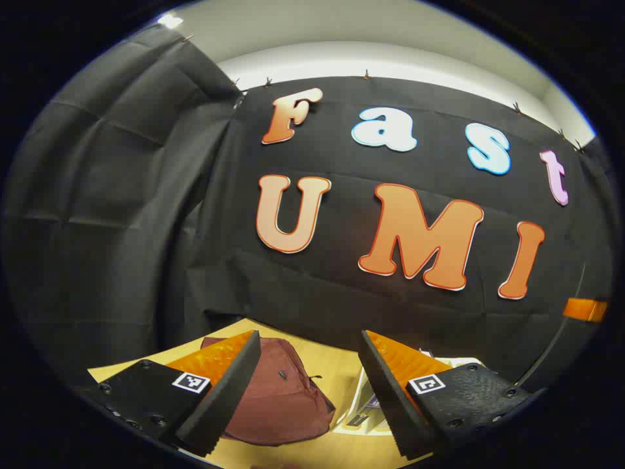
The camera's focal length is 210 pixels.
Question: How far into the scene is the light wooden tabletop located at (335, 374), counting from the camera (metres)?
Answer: Maybe 0.517 metres.

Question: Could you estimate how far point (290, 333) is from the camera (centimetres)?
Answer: 73.8 centimetres.

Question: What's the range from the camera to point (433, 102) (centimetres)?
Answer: Maybe 50.2 centimetres.

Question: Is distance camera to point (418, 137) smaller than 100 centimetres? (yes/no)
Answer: yes

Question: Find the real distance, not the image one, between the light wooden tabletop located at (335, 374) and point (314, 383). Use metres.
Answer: They're about 0.093 metres apart.

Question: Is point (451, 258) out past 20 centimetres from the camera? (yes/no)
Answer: yes

